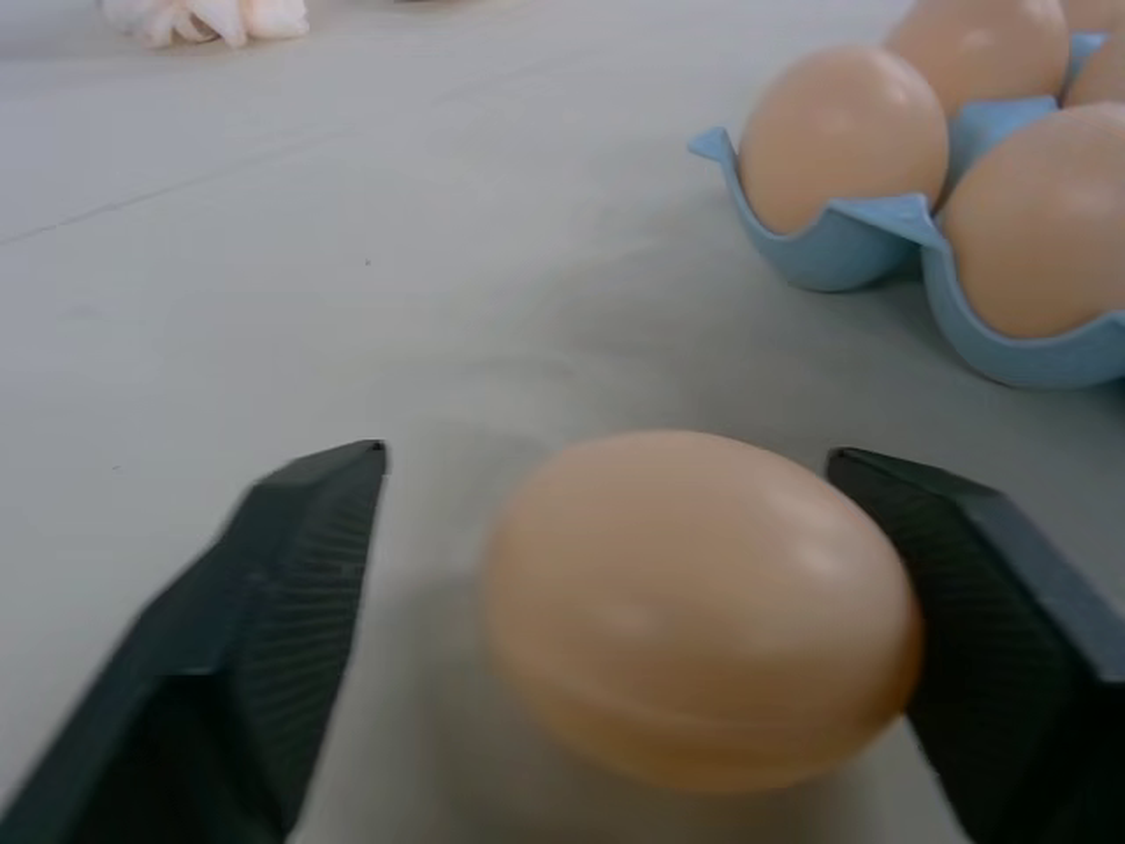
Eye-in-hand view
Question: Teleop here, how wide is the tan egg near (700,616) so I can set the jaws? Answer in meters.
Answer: Just about 0.046m.

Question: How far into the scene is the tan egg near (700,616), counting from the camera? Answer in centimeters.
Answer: Estimated at 6.5cm.

